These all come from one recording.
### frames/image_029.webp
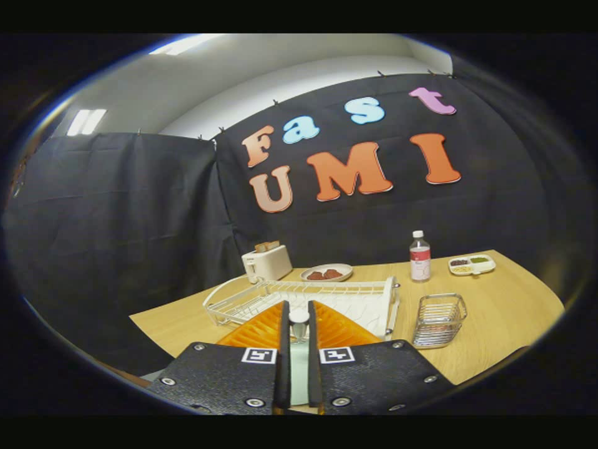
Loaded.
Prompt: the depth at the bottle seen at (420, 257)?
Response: 495 mm.

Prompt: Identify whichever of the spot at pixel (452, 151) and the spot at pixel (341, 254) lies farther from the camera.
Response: The spot at pixel (341, 254).

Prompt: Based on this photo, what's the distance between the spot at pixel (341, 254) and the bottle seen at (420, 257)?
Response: 422 mm.

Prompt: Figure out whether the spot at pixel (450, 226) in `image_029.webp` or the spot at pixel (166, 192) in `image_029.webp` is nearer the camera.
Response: The spot at pixel (450, 226) in `image_029.webp`.

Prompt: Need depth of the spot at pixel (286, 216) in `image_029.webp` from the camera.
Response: 1016 mm.

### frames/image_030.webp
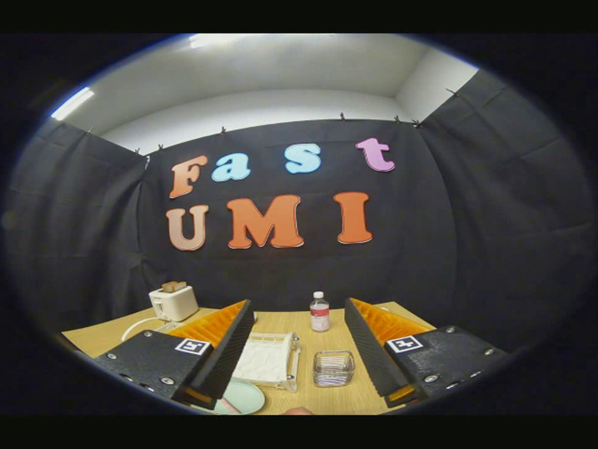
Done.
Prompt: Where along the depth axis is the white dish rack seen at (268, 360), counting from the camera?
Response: 407 mm.

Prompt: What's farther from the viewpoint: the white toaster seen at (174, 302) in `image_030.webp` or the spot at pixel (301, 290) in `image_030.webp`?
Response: The spot at pixel (301, 290) in `image_030.webp`.

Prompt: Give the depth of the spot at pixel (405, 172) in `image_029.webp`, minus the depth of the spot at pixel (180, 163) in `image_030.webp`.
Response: -274 mm.

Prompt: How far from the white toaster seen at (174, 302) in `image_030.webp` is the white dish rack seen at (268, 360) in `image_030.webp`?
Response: 435 mm.

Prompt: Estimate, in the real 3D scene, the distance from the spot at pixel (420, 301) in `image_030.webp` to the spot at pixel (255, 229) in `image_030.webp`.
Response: 871 mm.

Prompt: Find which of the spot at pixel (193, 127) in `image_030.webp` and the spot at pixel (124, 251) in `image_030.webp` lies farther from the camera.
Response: The spot at pixel (193, 127) in `image_030.webp`.

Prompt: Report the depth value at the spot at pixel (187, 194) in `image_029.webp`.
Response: 1106 mm.

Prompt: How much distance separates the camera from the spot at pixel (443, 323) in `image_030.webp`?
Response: 738 mm.

